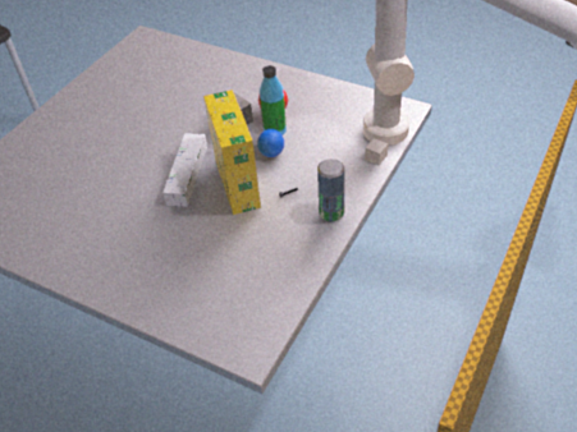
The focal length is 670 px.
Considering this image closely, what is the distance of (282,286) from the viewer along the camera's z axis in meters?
1.270

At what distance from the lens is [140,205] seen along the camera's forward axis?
56.65 inches

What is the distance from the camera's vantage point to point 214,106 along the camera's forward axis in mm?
1349

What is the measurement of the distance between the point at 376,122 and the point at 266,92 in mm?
256

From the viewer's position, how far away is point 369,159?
1481 millimetres

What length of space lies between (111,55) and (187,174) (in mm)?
583

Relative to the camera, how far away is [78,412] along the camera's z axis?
2061mm

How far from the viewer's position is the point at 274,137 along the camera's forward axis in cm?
147.3

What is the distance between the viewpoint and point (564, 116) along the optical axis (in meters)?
1.312

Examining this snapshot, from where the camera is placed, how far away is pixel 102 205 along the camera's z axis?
4.742ft

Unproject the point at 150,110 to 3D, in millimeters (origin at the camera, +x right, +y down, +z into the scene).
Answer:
(-337, -258, 1656)

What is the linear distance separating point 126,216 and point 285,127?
16.48 inches

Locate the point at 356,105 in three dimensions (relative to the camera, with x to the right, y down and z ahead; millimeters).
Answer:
(165, -269, 1625)

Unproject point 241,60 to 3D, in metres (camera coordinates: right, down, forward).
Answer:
(-0.125, -0.411, 1.779)

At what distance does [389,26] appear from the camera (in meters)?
1.313
